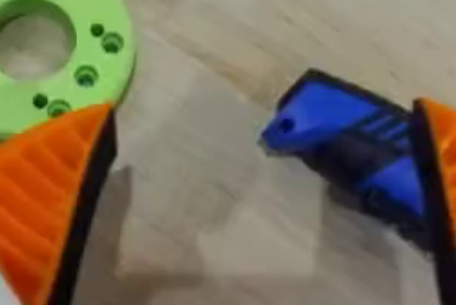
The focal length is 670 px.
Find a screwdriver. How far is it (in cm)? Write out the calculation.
Pixel: (352, 139)
Opposite edges: (341, 194), (397, 104)
Size in pixels = √((397 − 341)² + (194 − 104)²) = 106 px
Real size ≈ 4.9 cm
Depth = focal length × real size / size in pixels = 670 × 4.9 / 106 = 31.0 cm
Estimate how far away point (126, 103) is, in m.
0.310
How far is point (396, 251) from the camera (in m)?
0.325
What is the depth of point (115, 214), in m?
0.295
